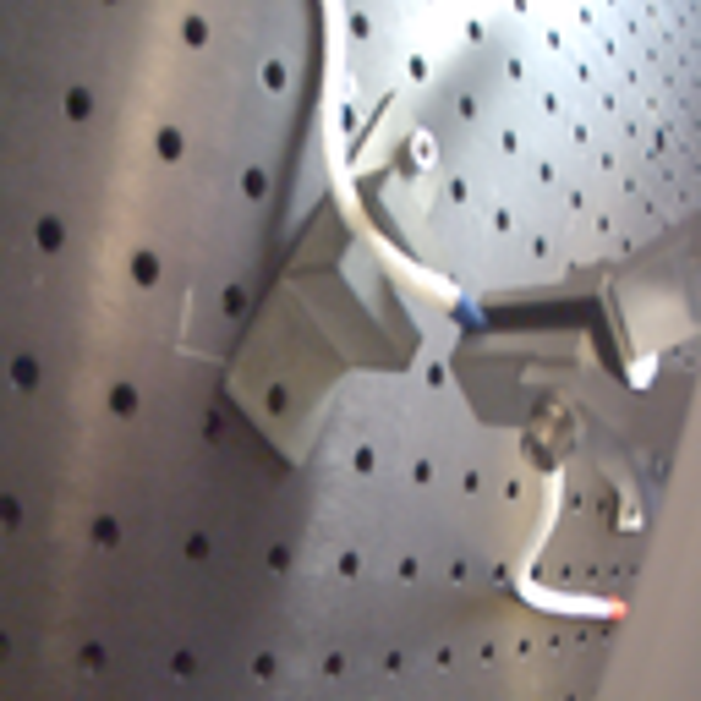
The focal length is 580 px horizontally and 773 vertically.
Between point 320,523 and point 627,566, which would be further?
point 627,566

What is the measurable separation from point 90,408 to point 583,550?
21.6cm

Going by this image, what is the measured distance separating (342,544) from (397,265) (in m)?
0.07

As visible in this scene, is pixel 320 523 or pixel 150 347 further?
pixel 320 523

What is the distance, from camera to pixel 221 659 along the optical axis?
145mm

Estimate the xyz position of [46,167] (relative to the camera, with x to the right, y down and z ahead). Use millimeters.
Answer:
(-71, -32, 116)

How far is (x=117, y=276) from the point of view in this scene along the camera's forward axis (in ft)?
0.42

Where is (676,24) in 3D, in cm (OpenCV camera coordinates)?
(21.1, -16.4, 31.7)

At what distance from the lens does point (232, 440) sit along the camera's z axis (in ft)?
0.48

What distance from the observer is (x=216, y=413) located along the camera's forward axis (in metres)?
0.16

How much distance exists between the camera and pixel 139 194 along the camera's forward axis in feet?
0.43

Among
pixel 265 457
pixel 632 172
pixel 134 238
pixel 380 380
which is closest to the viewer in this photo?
pixel 134 238

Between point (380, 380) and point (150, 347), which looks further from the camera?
point (380, 380)

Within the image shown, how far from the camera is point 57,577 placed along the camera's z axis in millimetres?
119

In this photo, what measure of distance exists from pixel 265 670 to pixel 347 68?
0.14 metres

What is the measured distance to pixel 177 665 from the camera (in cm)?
15.4

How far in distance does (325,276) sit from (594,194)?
0.17 meters

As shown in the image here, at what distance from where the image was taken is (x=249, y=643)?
15.0 cm

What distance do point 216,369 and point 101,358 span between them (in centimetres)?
3.0

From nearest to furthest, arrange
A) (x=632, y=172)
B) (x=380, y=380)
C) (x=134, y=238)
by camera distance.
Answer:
(x=134, y=238)
(x=380, y=380)
(x=632, y=172)

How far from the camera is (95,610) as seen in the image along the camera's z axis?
4.91 inches

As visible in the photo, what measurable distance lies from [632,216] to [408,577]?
0.609ft

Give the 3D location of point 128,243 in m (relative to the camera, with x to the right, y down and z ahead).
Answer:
(-0.054, -0.020, 0.129)
